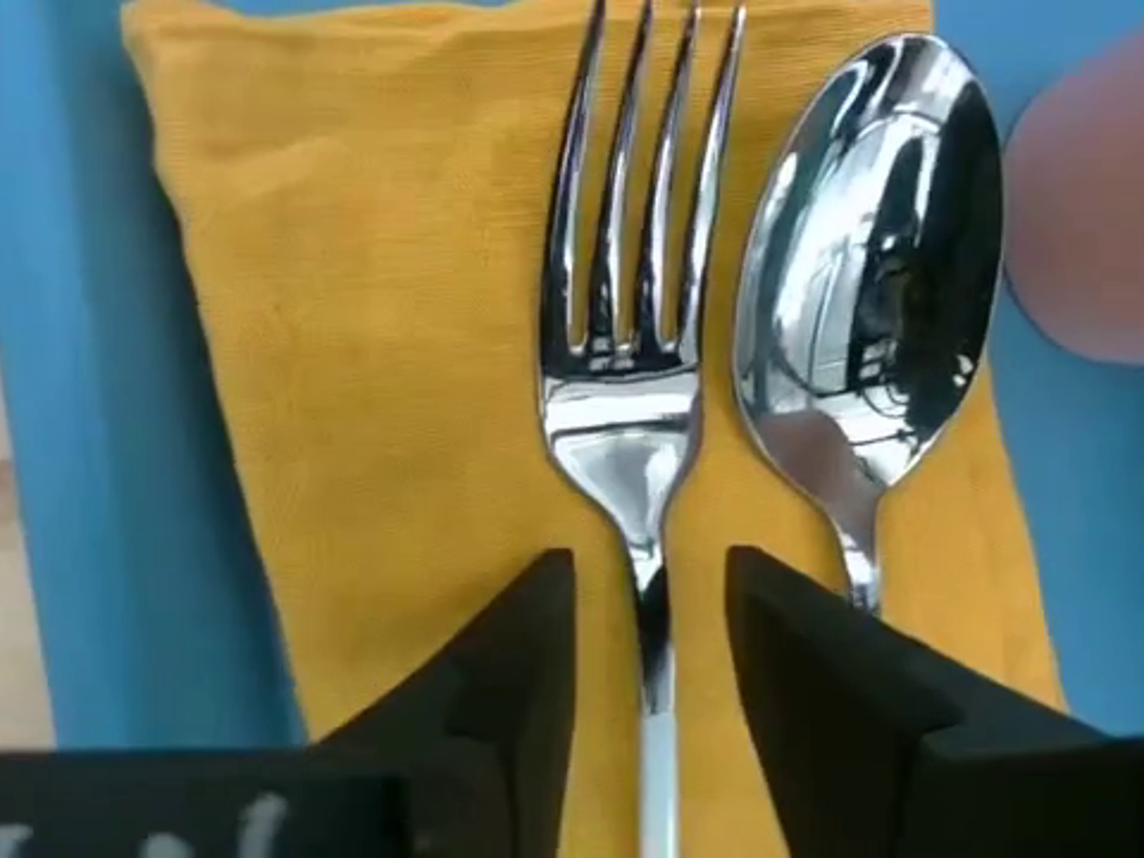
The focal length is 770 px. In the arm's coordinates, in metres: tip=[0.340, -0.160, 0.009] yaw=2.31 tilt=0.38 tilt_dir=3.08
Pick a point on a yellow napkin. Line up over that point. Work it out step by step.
Yellow napkin: at (356, 358)
Where the gripper would land: (644, 570)
Offset right in the image ≈ -0.038 m
Offset up in the image ≈ 0.029 m
Image right, in the arm's axes = (cos(yaw), sin(yaw)) = (cos(2.31), sin(2.31)) = (-0.674, 0.739)
Image up, in the arm's axes = (-sin(yaw), cos(yaw)) = (-0.739, -0.674)
Move = offset right × image right + offset up × image up = -0.038 × (-0.674, 0.739) + 0.029 × (-0.739, -0.674) = (0.004, -0.048) m
New position = tip + move = (0.340, -0.160) + (0.004, -0.048) = (0.344, -0.208) m
Length of the move = √(0.004² + (-0.048)²) = 0.048 m
Lined up before the move (within 0.02 m)? 0.048 ≥ 0.02, so no
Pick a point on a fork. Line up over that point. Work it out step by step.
Fork: at (623, 406)
Where the gripper would land: (644, 570)
Offset right in the image ≈ -0.002 m
Offset up in the image ≈ 0.023 m
Image right, in the arm's axes = (cos(yaw), sin(yaw)) = (cos(2.31), sin(2.31)) = (-0.674, 0.739)
Image up, in the arm's axes = (-sin(yaw), cos(yaw)) = (-0.739, -0.674)
Move = offset right × image right + offset up × image up = -0.002 × (-0.674, 0.739) + 0.023 × (-0.739, -0.674) = (-0.016, -0.017) m
New position = tip + move = (0.340, -0.160) + (-0.016, -0.017) = (0.324, -0.177) m
Length of the move = √((-0.016)² + (-0.017)²) = 0.023 m
Lined up before the move (within 0.02 m)? 0.023 ≥ 0.02, so no
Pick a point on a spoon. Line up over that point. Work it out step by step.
Spoon: at (866, 313)
Where the gripper would land: (644, 570)
Offset right in the image ≈ 0.036 m
Offset up in the image ≈ 0.036 m
Image right, in the arm's axes = (cos(yaw), sin(yaw)) = (cos(2.31), sin(2.31)) = (-0.674, 0.739)
Image up, in the arm's axes = (-sin(yaw), cos(yaw)) = (-0.739, -0.674)
Move = offset right × image right + offset up × image up = 0.036 × (-0.674, 0.739) + 0.036 × (-0.739, -0.674) = (-0.051, 0.002) m
New position = tip + move = (0.340, -0.160) + (-0.051, 0.002) = (0.289, -0.158) m
Length of the move = √((-0.051)² + 0.002²) = 0.051 m
Lined up before the move (within 0.02 m)? 0.051 ≥ 0.02, so no
